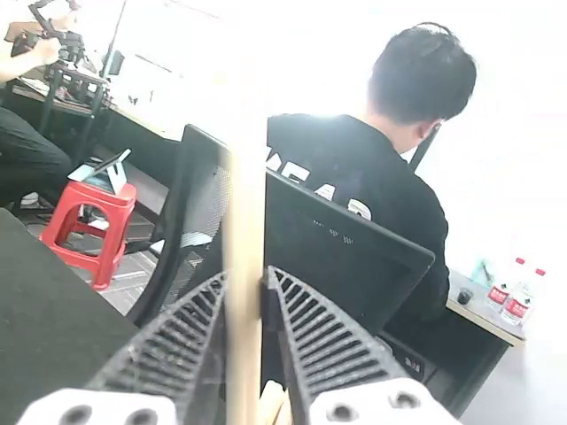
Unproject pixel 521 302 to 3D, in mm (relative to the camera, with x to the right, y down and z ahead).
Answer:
(839, 331, 1395)

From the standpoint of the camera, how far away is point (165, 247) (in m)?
0.789

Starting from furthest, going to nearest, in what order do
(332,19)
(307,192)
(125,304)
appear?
(332,19), (125,304), (307,192)

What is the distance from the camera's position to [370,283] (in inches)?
24.59

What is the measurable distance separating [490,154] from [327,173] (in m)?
1.215

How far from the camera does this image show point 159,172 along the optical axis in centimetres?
207.6

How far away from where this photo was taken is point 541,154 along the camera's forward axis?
61.59 inches

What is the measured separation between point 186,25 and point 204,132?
1.839 metres

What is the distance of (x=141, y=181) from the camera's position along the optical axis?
2.153m

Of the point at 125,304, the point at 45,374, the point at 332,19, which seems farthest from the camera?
the point at 332,19

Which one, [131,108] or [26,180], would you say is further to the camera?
[131,108]

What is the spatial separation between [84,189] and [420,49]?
128.1cm

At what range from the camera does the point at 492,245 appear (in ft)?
5.392

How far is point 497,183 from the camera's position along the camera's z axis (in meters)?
1.637

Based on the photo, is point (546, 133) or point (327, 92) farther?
point (327, 92)

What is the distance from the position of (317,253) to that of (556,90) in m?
1.449

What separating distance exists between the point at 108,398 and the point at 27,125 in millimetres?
1770

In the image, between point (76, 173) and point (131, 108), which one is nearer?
point (76, 173)

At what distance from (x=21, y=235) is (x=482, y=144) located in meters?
1.647

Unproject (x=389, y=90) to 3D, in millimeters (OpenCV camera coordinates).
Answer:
(206, -216, 750)

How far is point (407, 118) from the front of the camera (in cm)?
75.8

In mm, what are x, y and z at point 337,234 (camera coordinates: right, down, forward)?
(90, 42, 608)

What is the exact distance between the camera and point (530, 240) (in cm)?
157.6
